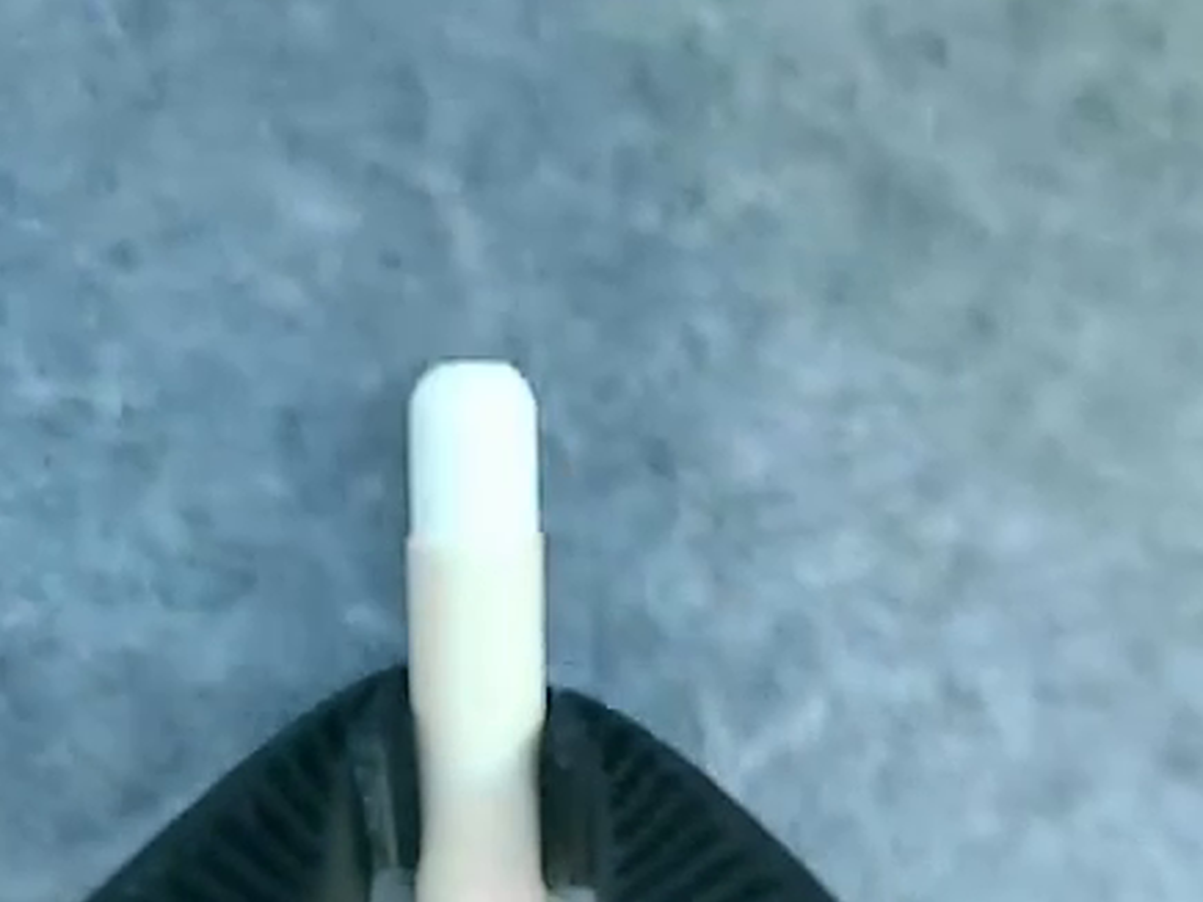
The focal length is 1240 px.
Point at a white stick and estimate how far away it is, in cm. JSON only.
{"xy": [473, 412], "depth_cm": 12.8}
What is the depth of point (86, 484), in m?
0.14
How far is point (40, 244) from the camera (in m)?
0.13
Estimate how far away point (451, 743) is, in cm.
12.3
